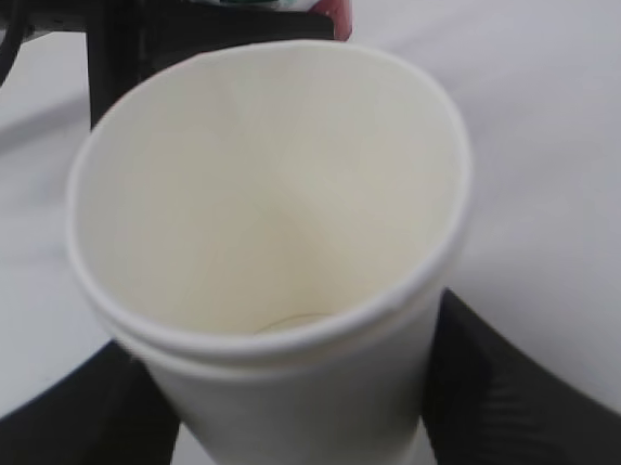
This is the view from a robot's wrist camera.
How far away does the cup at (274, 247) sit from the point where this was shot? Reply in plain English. Around 14.3 cm.
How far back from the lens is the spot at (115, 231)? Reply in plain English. It's roughly 9.7 cm from the lens.
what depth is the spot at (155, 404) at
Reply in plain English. I'd say 9.5 cm.
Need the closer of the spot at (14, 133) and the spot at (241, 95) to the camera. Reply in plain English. It looks like the spot at (241, 95) is nearer.
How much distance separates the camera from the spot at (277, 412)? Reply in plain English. Roughly 8.1 cm from the viewpoint.
